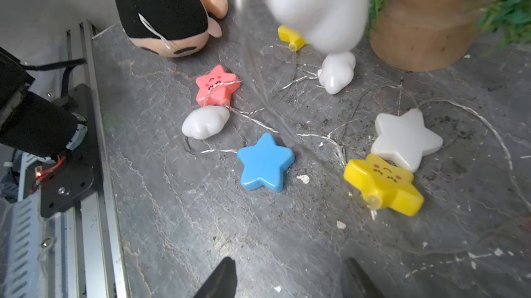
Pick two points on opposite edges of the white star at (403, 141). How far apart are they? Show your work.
Physical size ≈ 5.4 cm
Edge pixels: (394, 161), (419, 110)
Size in pixels = √((419 - 394)² + (161 - 110)²) = 57 px
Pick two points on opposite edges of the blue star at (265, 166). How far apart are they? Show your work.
Physical size ≈ 5.1 cm
Edge pixels: (264, 185), (267, 133)
Size in pixels = √((267 - 264)² + (185 - 133)²) = 52 px
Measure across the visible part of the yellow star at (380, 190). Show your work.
Physical size ≈ 3.9 cm
Edge pixels: (372, 208), (393, 166)
Size in pixels = √((393 - 372)² + (208 - 166)²) = 47 px
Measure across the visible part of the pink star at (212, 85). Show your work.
Physical size ≈ 5.4 cm
Edge pixels: (197, 85), (240, 85)
Size in pixels = 240 - 197 = 43 px
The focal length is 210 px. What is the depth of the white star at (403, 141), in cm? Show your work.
Depth = focal length · physical size / size in pixels = 210 · 5.4 / 57 = 19.9 cm
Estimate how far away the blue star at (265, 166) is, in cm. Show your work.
Depth = focal length · physical size / size in pixels = 210 · 5.1 / 52 = 20.6 cm
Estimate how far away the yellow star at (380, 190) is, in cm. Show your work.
Depth = focal length · physical size / size in pixels = 210 · 3.9 / 47 = 17.4 cm
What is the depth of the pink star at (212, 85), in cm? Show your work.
Depth = focal length · physical size / size in pixels = 210 · 5.4 / 43 = 26.4 cm
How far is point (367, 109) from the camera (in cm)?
22.7
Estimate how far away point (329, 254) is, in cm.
17.7
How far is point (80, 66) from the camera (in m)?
0.373
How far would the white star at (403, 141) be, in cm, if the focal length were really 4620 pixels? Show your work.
Depth = focal length · physical size / size in pixels = 4620 · 5.4 / 57 = 437.7 cm
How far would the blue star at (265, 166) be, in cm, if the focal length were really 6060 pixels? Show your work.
Depth = focal length · physical size / size in pixels = 6060 · 5.1 / 52 = 594.3 cm
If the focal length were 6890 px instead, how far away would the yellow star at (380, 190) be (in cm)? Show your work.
Depth = focal length · physical size / size in pixels = 6890 · 3.9 / 47 = 571.7 cm
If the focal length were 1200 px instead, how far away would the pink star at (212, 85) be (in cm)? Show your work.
Depth = focal length · physical size / size in pixels = 1200 · 5.4 / 43 = 150.7 cm
